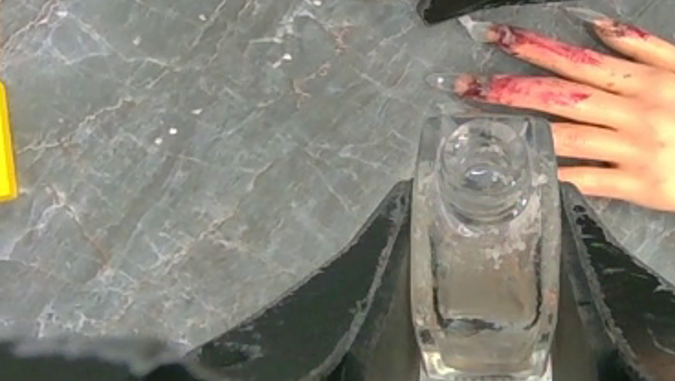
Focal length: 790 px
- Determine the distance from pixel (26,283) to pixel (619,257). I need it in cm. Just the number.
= 30.0
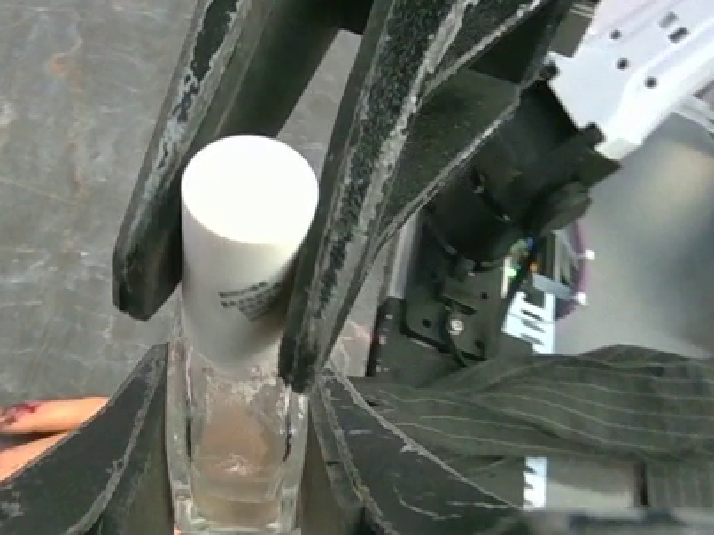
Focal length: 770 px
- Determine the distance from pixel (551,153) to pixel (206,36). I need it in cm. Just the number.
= 39.4
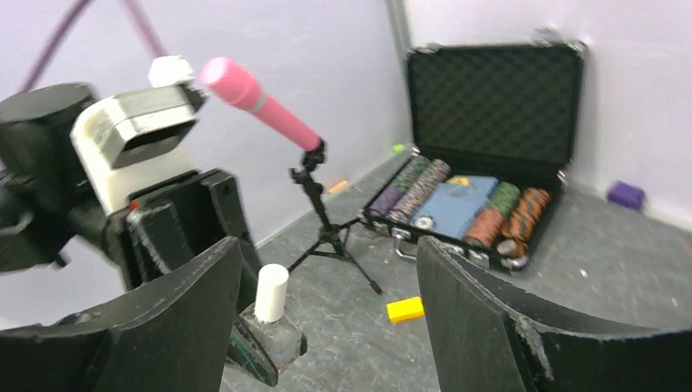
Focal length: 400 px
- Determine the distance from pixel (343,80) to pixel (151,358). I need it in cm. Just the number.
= 83.0
